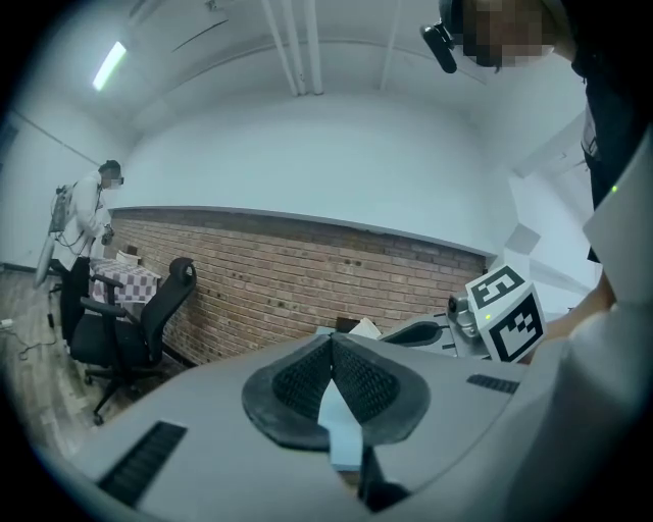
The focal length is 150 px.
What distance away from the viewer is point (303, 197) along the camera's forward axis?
0.931 metres

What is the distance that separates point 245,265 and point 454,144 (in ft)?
6.633

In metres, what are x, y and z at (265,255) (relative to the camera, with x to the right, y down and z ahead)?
(-0.434, -0.023, 1.033)

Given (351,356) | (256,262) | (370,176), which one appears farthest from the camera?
(256,262)

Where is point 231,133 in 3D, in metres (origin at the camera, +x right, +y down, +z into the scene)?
(-0.913, -1.188, 1.070)

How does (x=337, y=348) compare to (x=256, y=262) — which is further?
(x=256, y=262)

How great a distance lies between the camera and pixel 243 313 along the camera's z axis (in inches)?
38.72

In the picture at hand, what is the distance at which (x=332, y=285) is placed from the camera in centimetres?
98.2

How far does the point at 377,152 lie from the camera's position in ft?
3.121

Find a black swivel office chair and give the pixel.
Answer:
(154, 307)

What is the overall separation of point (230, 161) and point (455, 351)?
1.572 m

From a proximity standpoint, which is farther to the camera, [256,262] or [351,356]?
[256,262]

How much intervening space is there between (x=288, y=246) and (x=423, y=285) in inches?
38.14

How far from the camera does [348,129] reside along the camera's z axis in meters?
0.991

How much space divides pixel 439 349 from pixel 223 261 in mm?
1291

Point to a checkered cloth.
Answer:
(128,280)

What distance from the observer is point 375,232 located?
3.330ft

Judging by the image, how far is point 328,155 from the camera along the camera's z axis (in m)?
0.964

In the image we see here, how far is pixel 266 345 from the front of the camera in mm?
946
